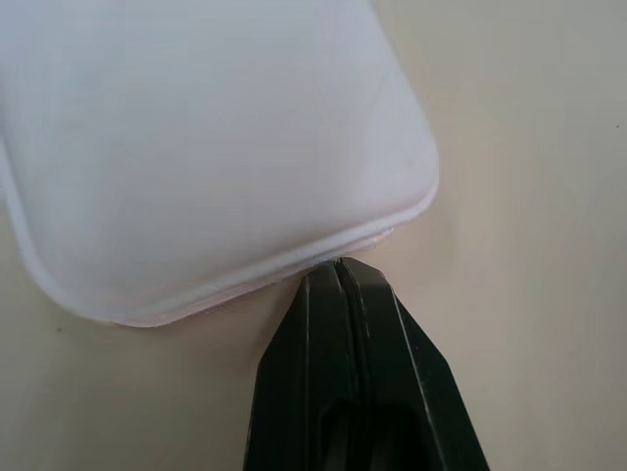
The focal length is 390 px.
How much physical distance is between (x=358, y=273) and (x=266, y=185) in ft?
0.087

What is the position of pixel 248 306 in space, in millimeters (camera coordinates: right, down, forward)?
(-13, 15, 83)

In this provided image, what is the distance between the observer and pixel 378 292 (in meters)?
0.070

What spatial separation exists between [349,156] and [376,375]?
0.048 metres

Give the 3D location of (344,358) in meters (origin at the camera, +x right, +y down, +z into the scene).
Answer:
(0.006, 0.019, 0.060)

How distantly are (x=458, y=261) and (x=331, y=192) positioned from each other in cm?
4.3

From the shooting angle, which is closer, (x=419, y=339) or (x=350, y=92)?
(x=419, y=339)

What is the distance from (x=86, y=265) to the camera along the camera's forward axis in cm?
7.4

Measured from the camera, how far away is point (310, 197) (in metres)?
0.082

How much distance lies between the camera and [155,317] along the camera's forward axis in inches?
3.00

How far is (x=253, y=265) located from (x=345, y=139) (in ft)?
0.115

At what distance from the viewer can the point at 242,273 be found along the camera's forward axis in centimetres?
7.7

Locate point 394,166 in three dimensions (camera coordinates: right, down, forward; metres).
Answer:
(0.020, -0.016, 0.088)

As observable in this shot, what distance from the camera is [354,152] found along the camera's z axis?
87mm

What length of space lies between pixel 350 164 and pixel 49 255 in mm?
64

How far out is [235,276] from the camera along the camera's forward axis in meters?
0.076

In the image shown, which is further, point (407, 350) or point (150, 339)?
point (150, 339)

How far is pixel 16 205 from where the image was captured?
0.257 feet

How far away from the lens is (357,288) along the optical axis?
0.230ft

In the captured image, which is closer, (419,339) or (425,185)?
(419,339)
